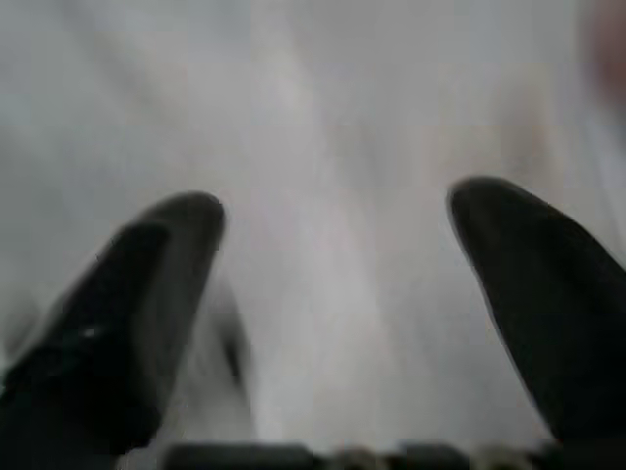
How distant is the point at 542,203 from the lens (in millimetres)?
86

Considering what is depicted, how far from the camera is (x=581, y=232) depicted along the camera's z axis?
7.5 cm

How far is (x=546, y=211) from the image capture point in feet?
0.266
